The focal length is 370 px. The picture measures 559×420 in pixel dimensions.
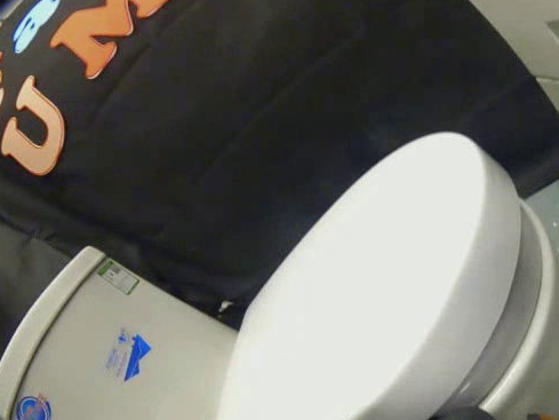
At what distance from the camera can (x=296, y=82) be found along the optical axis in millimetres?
1005

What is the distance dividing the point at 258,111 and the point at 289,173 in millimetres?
253

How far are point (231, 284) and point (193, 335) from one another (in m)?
0.88

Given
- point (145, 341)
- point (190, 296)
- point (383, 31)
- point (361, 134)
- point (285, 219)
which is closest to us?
point (145, 341)

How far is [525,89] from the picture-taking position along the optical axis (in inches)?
34.85

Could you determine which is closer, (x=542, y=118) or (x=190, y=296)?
(x=542, y=118)

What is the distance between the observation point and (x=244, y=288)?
1.53 meters

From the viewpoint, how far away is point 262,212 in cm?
128.1

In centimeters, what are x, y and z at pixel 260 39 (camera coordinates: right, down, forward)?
(-11.2, -54.7, 94.2)

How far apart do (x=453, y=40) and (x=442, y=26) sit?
0.06m

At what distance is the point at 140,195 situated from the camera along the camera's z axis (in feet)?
4.22

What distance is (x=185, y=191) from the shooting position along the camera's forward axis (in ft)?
4.13

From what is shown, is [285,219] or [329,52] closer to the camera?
[329,52]

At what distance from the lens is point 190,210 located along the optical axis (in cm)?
130.8

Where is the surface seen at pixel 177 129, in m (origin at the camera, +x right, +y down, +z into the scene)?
(-0.348, -0.294, 1.125)

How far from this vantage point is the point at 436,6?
0.81 metres

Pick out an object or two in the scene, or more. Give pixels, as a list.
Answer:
- toilet lid [380, 301]
- tank [116, 381]
- white toilet bowl [544, 337]

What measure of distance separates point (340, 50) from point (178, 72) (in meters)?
0.48
